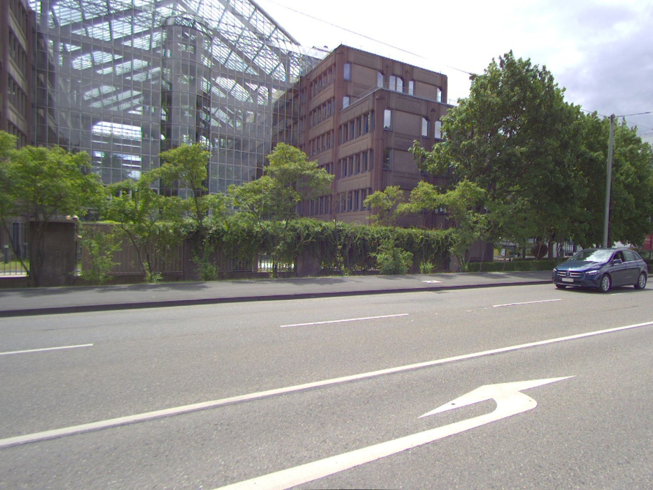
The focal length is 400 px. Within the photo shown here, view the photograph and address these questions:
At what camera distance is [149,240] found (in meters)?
16.1

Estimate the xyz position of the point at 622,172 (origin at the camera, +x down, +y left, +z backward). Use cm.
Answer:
(-544, -2316, -2997)

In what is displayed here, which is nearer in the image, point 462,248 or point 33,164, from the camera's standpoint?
point 33,164

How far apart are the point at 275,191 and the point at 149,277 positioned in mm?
5264

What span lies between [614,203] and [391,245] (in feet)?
59.2

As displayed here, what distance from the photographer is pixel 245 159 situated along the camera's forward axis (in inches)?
1753

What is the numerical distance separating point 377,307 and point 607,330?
4631 millimetres

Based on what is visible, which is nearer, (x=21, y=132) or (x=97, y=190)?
(x=97, y=190)

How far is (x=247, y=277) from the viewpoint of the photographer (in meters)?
13.9

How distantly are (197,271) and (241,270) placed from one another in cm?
313

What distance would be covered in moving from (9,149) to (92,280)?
4108 millimetres

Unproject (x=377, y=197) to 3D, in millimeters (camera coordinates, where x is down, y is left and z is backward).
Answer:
(-1948, -2205, -17253)

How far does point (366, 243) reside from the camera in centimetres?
1904

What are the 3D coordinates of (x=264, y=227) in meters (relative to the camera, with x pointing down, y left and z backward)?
(-0.70, 2.58, -17.05)

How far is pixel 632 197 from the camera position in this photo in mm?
31004

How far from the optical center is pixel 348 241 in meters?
16.6

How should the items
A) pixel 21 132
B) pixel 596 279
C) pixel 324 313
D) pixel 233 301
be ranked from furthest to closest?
pixel 21 132, pixel 596 279, pixel 233 301, pixel 324 313

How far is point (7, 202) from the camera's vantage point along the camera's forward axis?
12.0m

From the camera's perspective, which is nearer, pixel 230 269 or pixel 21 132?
pixel 230 269

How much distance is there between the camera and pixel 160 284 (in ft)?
38.8

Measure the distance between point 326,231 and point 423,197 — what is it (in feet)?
15.8

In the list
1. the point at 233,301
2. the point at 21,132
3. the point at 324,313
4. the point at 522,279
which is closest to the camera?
the point at 324,313

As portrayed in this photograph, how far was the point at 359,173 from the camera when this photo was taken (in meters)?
33.3
